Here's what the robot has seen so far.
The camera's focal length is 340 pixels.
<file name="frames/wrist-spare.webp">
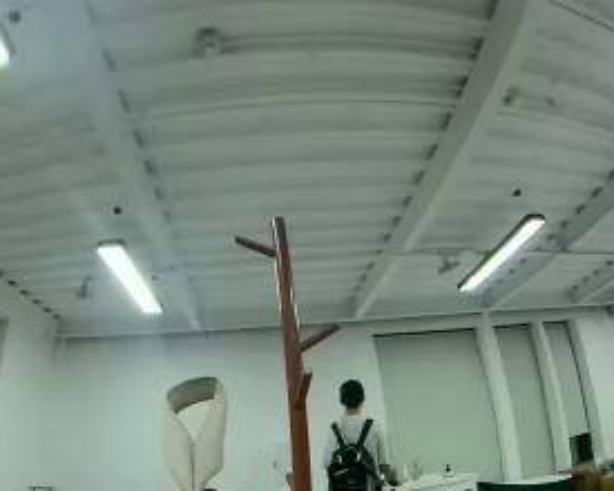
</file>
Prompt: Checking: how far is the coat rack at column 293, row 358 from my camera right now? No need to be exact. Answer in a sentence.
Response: Seen from the camera, the coat rack at column 293, row 358 lies at a depth of 0.7 m.

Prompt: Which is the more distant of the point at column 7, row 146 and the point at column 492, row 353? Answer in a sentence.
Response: Between the point at column 7, row 146 and the point at column 492, row 353, the more distant from the lens is the point at column 492, row 353.

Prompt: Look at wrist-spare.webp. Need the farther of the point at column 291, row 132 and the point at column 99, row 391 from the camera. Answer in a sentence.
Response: Between the point at column 291, row 132 and the point at column 99, row 391, the greater distance from the camera belongs to the point at column 99, row 391.

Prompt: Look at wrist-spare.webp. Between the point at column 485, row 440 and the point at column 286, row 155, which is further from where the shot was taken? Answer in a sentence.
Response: Comparing how far the point at column 286, row 155 and the point at column 485, row 440 are from the camera, the farther is the point at column 485, row 440.

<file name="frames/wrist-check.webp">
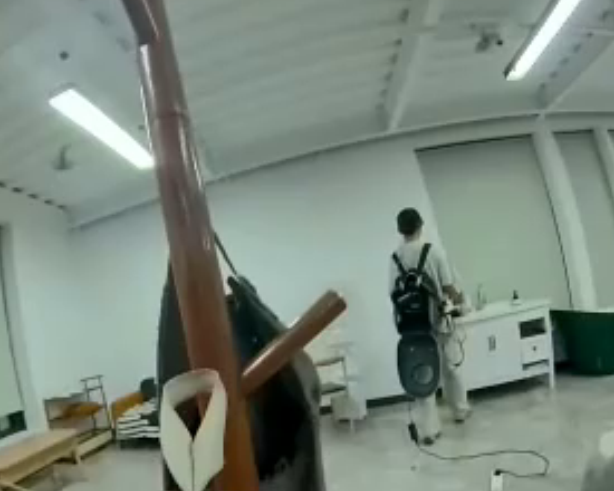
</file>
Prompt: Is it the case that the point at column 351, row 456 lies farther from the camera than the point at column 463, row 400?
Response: No

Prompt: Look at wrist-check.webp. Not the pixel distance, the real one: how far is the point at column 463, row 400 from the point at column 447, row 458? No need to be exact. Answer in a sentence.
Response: The 3D distance between the point at column 463, row 400 and the point at column 447, row 458 comes to 0.8 m.

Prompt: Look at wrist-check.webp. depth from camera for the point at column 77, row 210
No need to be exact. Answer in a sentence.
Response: Along the camera's viewing axis, the point at column 77, row 210 is 4.4 m out.

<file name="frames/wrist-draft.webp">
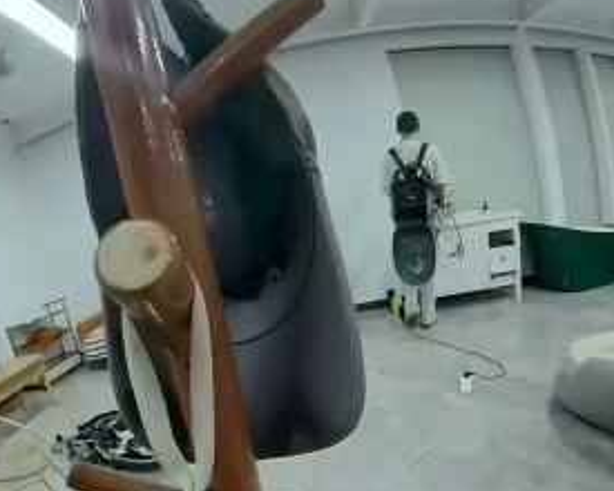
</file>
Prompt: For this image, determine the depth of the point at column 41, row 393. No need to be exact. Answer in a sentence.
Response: From where the picture was taken, the point at column 41, row 393 is about 2.7 m away.

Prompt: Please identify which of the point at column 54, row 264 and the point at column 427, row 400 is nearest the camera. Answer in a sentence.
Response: Between the point at column 427, row 400 and the point at column 54, row 264, the nearer to the camera turns out to be the point at column 427, row 400.

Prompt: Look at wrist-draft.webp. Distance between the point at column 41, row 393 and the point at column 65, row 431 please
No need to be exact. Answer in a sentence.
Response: The real-world distance between the point at column 41, row 393 and the point at column 65, row 431 is approximately 1.2 m.

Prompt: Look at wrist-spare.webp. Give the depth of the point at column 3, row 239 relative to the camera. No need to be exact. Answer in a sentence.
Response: The point at column 3, row 239 is at a depth of 2.6 m.

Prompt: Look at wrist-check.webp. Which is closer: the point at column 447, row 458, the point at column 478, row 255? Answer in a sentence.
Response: The point at column 447, row 458 and the point at column 478, row 255 differ in depth, and the closer of them is the point at column 447, row 458.

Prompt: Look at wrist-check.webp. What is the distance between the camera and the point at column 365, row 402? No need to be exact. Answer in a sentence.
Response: From where the picture was taken, the point at column 365, row 402 is about 3.7 m away.

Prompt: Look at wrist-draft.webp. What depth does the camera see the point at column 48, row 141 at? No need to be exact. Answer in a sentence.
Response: The point at column 48, row 141 sits 3.9 m from the camera.

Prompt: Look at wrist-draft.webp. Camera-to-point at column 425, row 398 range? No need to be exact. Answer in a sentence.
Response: Along the camera's viewing axis, the point at column 425, row 398 is 2.1 m out.

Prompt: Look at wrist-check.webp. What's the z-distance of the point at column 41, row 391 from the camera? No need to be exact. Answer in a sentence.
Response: The camera is separated from the point at column 41, row 391 by 3.0 m.

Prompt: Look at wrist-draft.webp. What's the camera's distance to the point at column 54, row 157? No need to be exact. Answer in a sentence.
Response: Along the camera's viewing axis, the point at column 54, row 157 is 3.9 m out.

